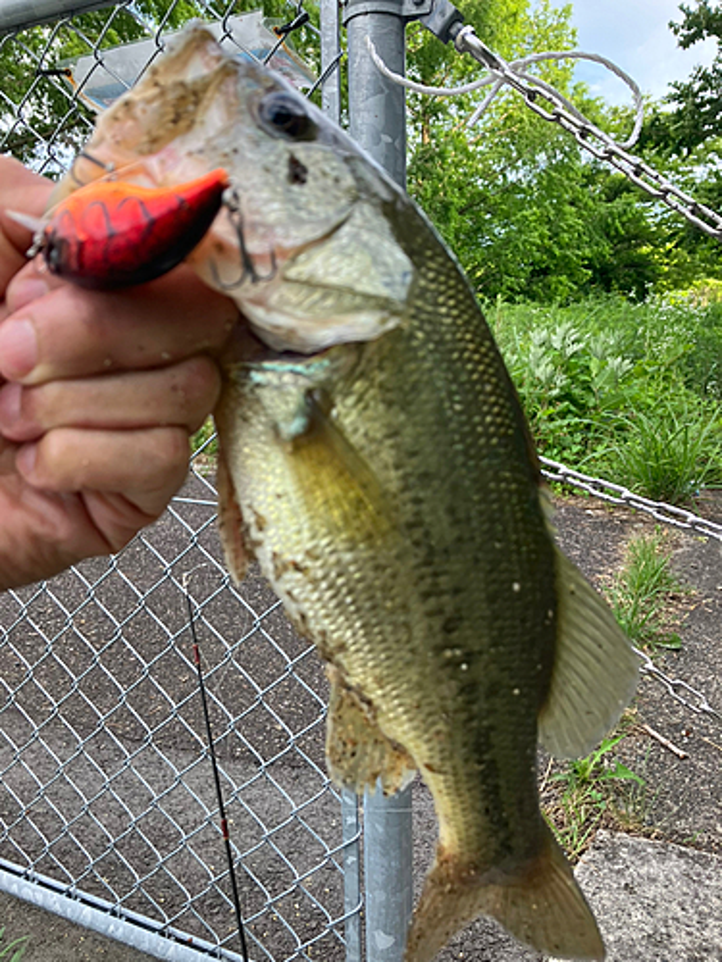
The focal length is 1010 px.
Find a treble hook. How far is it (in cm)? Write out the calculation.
Location: (243, 251)
Edges: (232, 189), (245, 281)
Size in pixels = sqrt((245 - 232)^2 + (281 - 189)^2) = 93 px
Physical size: about 2.7 cm
Distance from the camera = focal length * physical size / size in pixels = 1010 * 2.7 / 93 = 29.3 cm
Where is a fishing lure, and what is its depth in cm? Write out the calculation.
Location: (128, 229)
Edges: (31, 253), (222, 202)
Size in pixels = sqrt((222 - 31)^2 + (253 - 202)^2) = 198 px
Physical size: about 5.3 cm
Distance from the camera = focal length * physical size / size in pixels = 1010 * 5.3 / 198 = 27.0 cm
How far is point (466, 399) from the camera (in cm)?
30.7
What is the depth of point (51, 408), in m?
0.313
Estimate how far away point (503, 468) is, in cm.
31.5
